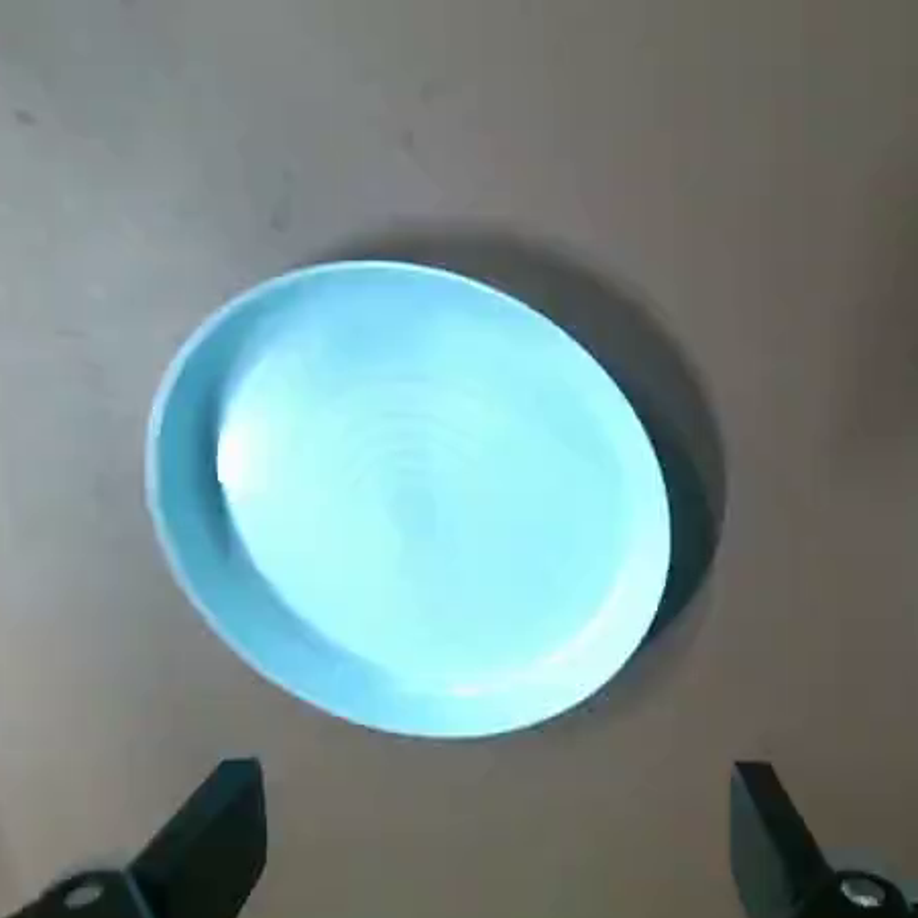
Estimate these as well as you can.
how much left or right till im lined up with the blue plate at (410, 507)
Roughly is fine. 4 cm left to line up with the blue plate at (410, 507).
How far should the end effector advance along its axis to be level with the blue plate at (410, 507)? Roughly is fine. The blue plate at (410, 507) is 15 cm ahead.
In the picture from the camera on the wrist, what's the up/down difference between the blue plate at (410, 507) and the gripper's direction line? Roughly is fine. Jog 3 cm up.
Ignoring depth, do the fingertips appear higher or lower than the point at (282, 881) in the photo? In the photo, the fingertips appear higher than the point at (282, 881).
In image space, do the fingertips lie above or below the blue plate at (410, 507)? In the image, the fingertips are below the blue plate at (410, 507).
